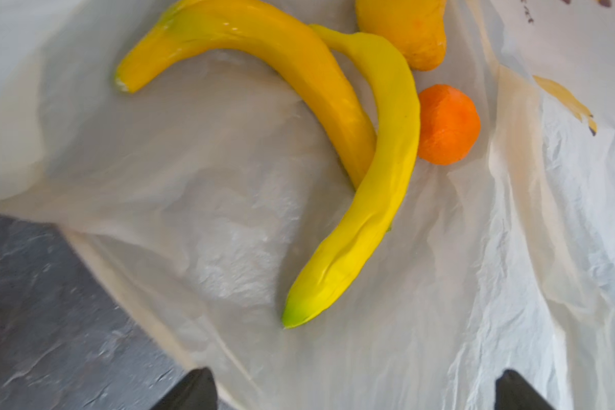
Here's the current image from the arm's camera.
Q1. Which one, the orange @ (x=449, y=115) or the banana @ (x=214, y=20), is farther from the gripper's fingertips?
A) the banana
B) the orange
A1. B

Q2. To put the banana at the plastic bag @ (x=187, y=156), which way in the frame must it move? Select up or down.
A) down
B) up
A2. A

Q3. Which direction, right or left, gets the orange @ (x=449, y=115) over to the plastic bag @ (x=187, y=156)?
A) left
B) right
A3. A

